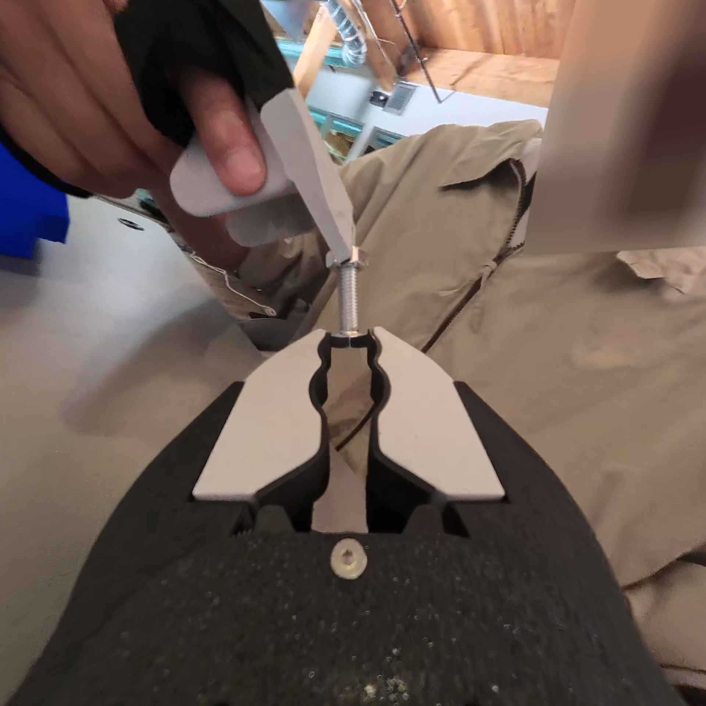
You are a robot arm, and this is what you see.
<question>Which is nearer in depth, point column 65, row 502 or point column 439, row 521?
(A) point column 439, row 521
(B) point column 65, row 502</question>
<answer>(A)</answer>
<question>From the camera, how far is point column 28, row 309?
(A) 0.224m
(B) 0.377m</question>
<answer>(A)</answer>
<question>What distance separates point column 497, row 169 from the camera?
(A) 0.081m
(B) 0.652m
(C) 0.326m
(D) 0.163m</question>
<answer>(C)</answer>
